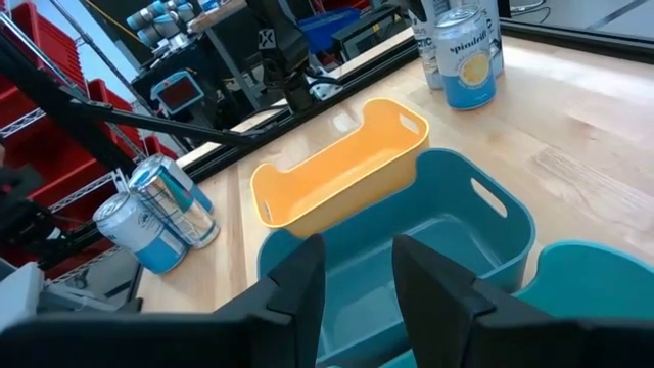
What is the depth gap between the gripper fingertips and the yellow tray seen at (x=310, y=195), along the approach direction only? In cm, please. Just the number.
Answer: 33.9
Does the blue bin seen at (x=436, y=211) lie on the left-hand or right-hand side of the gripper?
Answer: right
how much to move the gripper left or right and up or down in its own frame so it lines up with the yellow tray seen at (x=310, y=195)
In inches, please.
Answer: 1.5 to the left, 4.8 down
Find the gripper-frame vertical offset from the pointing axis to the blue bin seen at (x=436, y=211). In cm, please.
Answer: 8.7 down
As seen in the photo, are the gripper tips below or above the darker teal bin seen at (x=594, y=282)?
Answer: Above
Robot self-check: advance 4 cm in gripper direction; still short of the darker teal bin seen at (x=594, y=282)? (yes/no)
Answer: Yes
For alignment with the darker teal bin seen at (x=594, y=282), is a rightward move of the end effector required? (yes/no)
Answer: Yes
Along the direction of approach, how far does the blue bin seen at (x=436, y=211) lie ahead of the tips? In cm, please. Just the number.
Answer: 21.3
